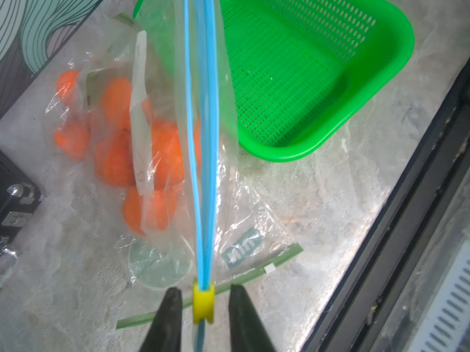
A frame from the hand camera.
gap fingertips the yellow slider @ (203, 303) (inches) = 0.3
